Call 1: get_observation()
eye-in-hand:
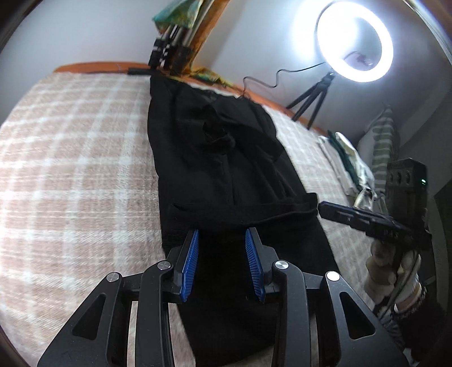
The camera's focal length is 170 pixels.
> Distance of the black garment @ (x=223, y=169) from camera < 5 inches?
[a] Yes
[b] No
b
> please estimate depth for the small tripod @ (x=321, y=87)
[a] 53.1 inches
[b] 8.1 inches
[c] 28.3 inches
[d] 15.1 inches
d
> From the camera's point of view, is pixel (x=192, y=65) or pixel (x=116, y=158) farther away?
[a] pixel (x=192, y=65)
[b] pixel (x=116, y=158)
a
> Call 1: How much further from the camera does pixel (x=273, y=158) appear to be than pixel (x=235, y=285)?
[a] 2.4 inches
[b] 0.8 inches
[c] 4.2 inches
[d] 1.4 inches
c
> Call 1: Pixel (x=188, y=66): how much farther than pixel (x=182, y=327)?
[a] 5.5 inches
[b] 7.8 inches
b
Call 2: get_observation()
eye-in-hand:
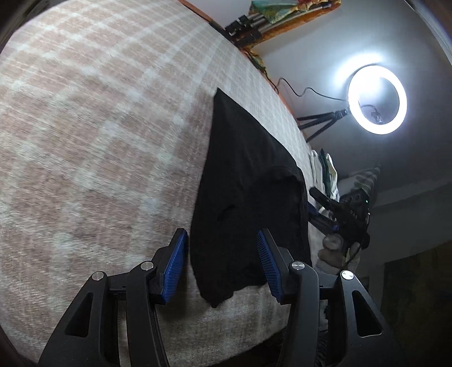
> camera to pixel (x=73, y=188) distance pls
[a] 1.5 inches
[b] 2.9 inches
b
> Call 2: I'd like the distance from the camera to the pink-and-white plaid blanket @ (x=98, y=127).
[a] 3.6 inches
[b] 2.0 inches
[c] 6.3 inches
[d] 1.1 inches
a
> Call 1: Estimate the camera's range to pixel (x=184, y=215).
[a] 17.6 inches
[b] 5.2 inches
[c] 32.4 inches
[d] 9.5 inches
b
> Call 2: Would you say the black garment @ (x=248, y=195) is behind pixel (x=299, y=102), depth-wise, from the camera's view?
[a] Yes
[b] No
b
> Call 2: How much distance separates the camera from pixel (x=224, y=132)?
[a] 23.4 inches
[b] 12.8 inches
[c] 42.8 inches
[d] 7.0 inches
d
